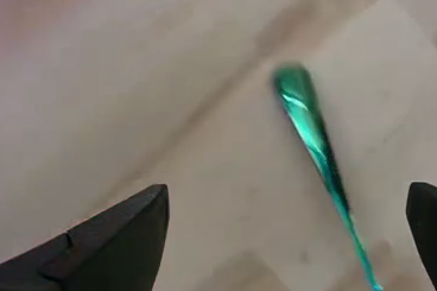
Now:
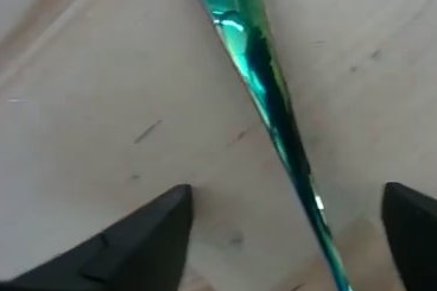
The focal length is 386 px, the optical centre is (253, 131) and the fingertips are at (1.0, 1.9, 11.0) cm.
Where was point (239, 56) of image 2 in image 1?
[303, 129]
